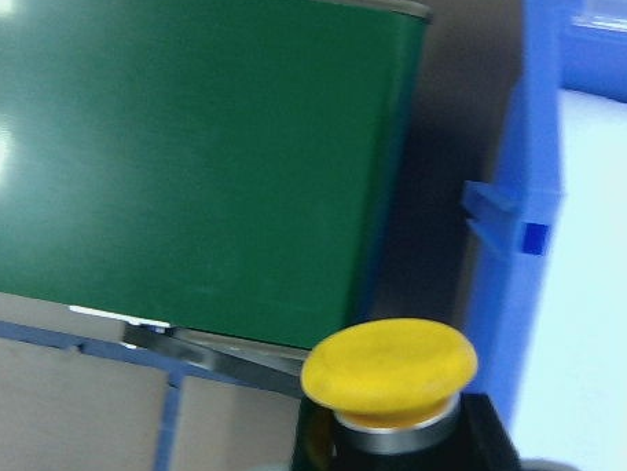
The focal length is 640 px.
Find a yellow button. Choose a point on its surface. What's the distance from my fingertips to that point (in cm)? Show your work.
Where the fingertips would meet: at (394, 433), depth ≈ 16.0 cm
Yellow button: at (389, 373), depth ≈ 14.4 cm
Ahead = object depth - fingertip depth = 14.4 - 16.0 = -1.6 cm
Right of the fingertips ≈ -0.2 cm
Down from the fingertips ≈ -1.9 cm
Straight-line distance = sqrt(ahead^2 + right^2 + down^2) = sqrt((-1.6)^2 + (-0.2)^2 + (-1.9)^2) = 2.5 cm
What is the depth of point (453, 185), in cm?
34.5
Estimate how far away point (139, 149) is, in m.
0.28
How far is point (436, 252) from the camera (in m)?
0.35
